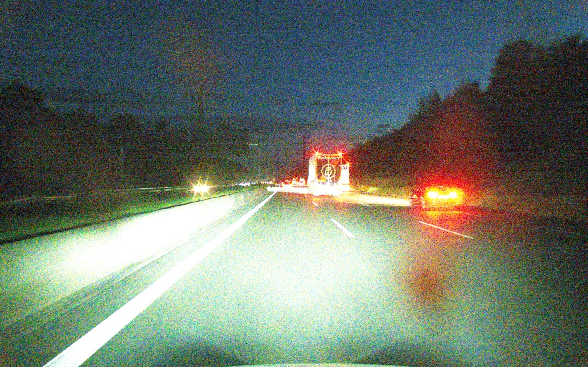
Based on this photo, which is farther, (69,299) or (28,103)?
(28,103)

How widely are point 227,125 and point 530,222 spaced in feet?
207

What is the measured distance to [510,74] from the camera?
5540cm

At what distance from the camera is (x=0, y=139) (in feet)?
173

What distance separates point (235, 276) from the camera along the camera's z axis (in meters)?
8.20

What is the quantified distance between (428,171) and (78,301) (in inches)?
2616

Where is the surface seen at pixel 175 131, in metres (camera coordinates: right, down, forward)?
(-19.51, -7.34, 78.34)

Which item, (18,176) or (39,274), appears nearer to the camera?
(39,274)

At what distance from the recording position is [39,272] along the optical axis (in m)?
6.12

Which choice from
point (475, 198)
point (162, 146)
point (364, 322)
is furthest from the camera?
point (162, 146)

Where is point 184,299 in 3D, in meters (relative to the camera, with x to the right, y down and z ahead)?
(-1.52, 1.51, 6.60)

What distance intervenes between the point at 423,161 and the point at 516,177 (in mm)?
36091

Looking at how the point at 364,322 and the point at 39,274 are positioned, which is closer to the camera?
the point at 364,322

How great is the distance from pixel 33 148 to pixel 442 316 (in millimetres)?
56456

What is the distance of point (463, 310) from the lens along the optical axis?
6.13 metres

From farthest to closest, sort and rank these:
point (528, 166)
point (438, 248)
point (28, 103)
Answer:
1. point (28, 103)
2. point (528, 166)
3. point (438, 248)

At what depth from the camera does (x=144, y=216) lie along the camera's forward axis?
34.8 ft

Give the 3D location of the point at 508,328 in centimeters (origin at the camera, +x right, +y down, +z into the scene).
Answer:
(227, 153, 536)

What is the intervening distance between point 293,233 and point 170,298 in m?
8.70

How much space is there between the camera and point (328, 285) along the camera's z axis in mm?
7531

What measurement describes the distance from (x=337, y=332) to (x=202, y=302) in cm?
219

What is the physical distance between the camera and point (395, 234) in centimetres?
1498

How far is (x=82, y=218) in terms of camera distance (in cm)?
879
